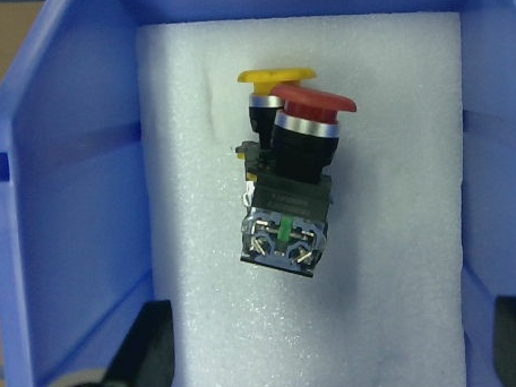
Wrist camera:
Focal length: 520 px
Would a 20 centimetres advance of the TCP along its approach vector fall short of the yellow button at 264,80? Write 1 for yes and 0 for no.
0

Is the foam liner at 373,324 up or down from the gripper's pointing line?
Down

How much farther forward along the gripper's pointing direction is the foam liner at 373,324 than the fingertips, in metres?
0.116 metres

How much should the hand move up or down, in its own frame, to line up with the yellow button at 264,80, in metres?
Up: 0.067 metres

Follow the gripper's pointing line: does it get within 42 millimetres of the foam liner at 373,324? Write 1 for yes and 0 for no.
0

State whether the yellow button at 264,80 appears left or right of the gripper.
Left

